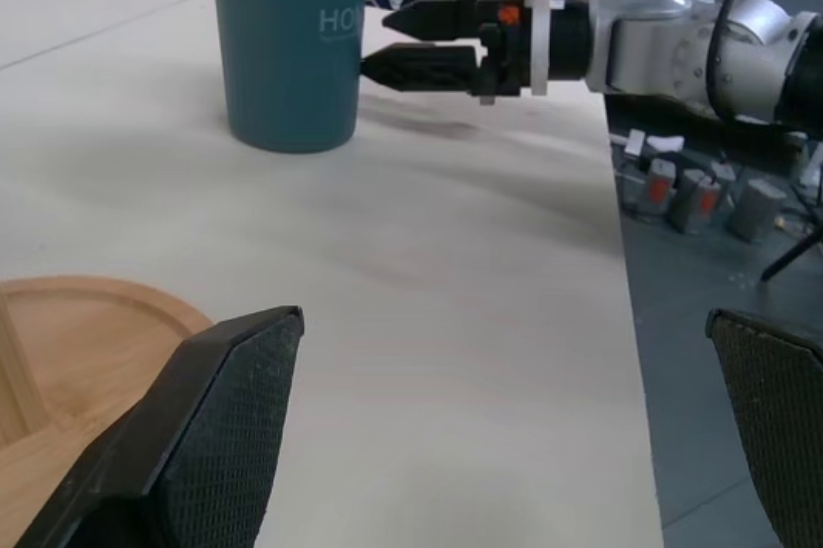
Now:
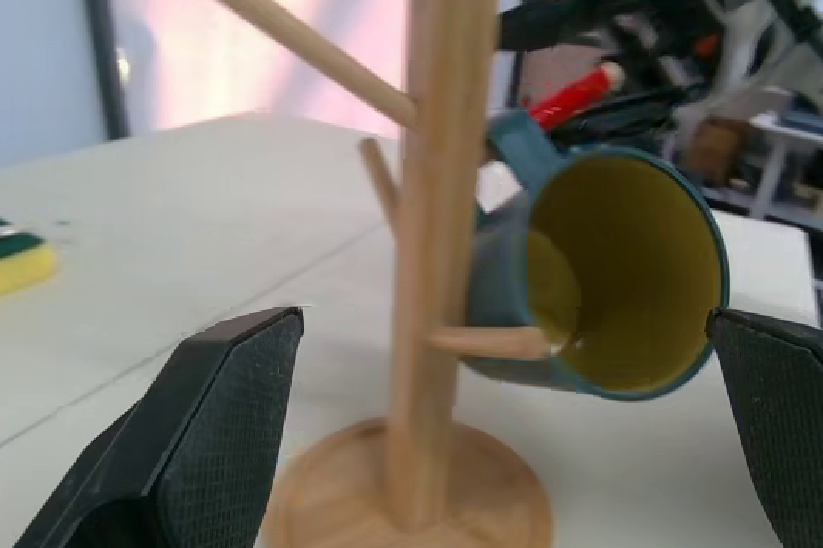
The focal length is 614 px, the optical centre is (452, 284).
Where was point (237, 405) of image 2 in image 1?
on the gripper
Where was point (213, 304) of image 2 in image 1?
out of view
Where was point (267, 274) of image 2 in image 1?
out of view
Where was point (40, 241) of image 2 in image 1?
out of view
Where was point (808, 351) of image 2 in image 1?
on the gripper
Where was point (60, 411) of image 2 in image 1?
out of view
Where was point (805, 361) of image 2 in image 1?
on the gripper
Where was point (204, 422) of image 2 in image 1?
on the gripper
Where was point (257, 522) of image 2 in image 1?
on the gripper
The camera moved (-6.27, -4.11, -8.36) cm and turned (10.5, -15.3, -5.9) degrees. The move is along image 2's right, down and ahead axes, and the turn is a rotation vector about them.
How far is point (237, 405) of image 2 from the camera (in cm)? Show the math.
Match in image 1: it moves with the camera, so can't triangulate
Estimated depth ≈ 7.4 cm
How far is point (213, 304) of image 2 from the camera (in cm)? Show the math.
Match in image 1: out of view, so can't triangulate
Estimated depth ≈ 42.2 cm
